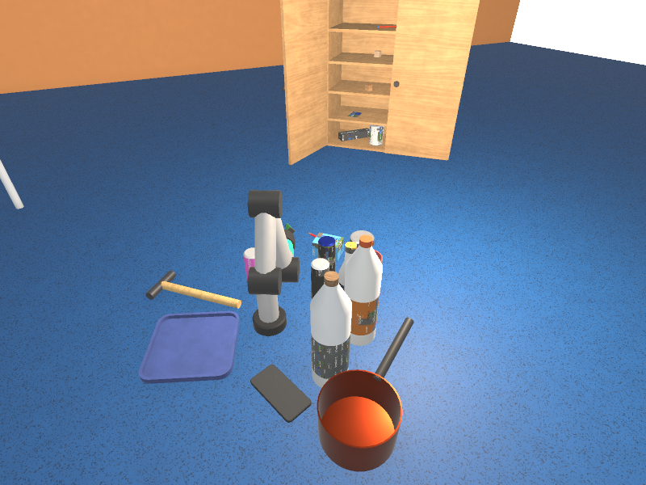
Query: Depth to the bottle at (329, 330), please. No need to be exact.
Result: The camera's distance to the bottle at (329, 330) comes out to 797 millimetres.
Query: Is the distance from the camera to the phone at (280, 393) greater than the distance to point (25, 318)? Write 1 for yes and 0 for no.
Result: 0
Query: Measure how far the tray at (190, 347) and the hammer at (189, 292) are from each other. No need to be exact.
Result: Taking depth into account, the tray at (190, 347) and the hammer at (189, 292) are 201 millimetres apart.
